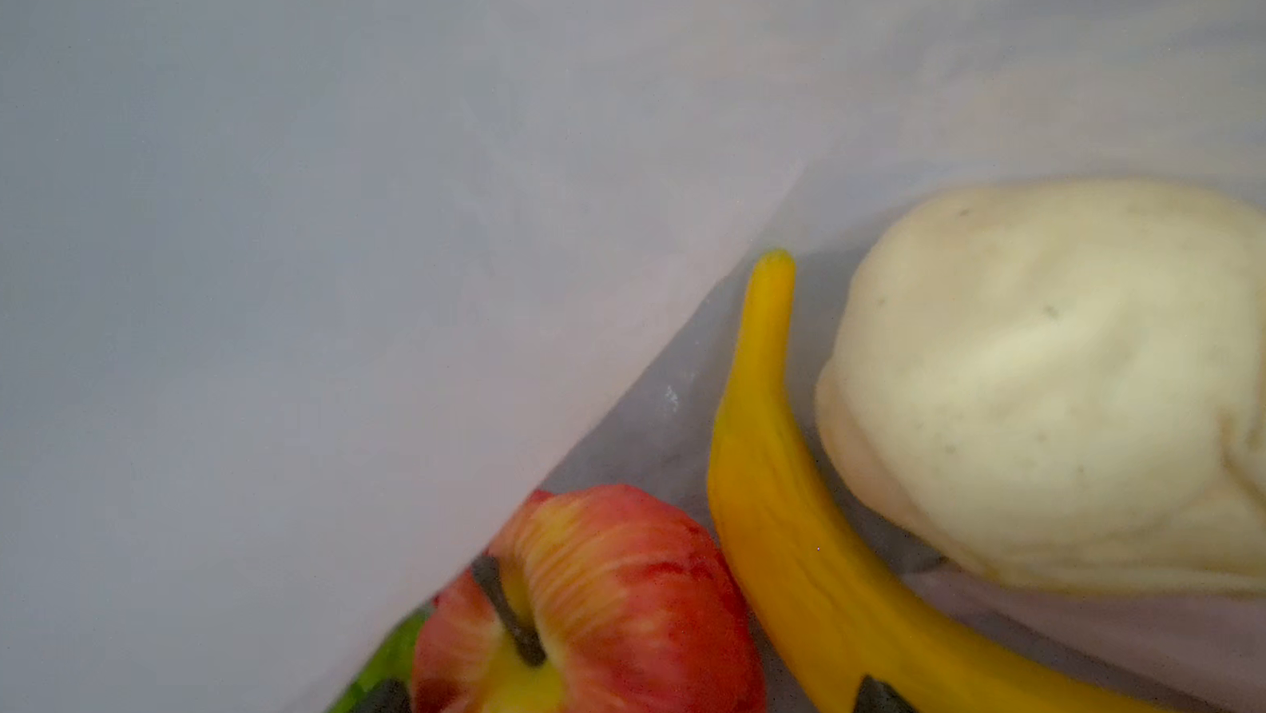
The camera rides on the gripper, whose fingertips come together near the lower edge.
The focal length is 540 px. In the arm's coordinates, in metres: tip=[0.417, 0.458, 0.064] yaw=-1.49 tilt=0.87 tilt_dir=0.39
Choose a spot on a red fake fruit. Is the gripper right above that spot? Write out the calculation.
Red fake fruit: pixel (581, 682)
Going straight down, the gripper lands at: (628, 703)
Gap right in the image ≈ -0.004 m
Gap up in the image ≈ 0.004 m
Image right, in the arm's axes = (cos(yaw), sin(yaw)) = (cos(-1.49), sin(-1.49)) = (0.081, -0.997)
Image up, in the arm's axes = (-sin(yaw), cos(yaw)) = (0.997, 0.081)
Move = gap right * image right + gap up * image up = -0.004 * (0.081, -0.997) + 0.004 * (0.997, 0.081) = (0.004, 0.004) m
Goal = tip + move = (0.417, 0.458) + (0.004, 0.004) = (0.421, 0.462) m
Length of the move = sqrt(0.004^2 + 0.004^2) = 0.006 m
Lined up (within 0.02 m)? 0.006 < 0.02, so yes
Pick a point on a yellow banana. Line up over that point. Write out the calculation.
Yellow banana: pixel (830, 574)
Going straight down, the gripper lands at: (628, 703)
Gap right in the image ≈ 0.036 m
Gap up in the image ≈ 0.020 m
Image right, in the arm's axes = (cos(yaw), sin(yaw)) = (cos(-1.49), sin(-1.49)) = (0.081, -0.997)
Image up, in the arm's axes = (-sin(yaw), cos(yaw)) = (0.997, 0.081)
Move = gap right * image right + gap up * image up = 0.036 * (0.081, -0.997) + 0.020 * (0.997, 0.081) = (0.023, -0.034) m
Goal = tip + move = (0.417, 0.458) + (0.023, -0.034) = (0.440, 0.424) m
Length of the move = sqrt(0.023^2 + (-0.034)^2) = 0.041 m
Lined up to begin with (within 0.02 m)? 0.041 >= 0.02, so no
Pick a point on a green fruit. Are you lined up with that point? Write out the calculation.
Green fruit: pixel (386, 658)
Going straight down, the gripper lands at: (628, 703)
Gap right in the image ≈ -0.096 m
Gap up in the image ≈ 0.001 m
Image right, in the arm's axes = (cos(yaw), sin(yaw)) = (cos(-1.49), sin(-1.49)) = (0.081, -0.997)
Image up, in the arm's axes = (-sin(yaw), cos(yaw)) = (0.997, 0.081)
Move = gap right * image right + gap up * image up = -0.096 * (0.081, -0.997) + 0.001 * (0.997, 0.081) = (-0.007, 0.096) m
Goal = tip + move = (0.417, 0.458) + (-0.007, 0.096) = (0.410, 0.554) m
Length of the move = sqrt((-0.007)^2 + 0.096^2) = 0.096 m
Lined up (within 0.02 m)? 0.096 >= 0.02, so no
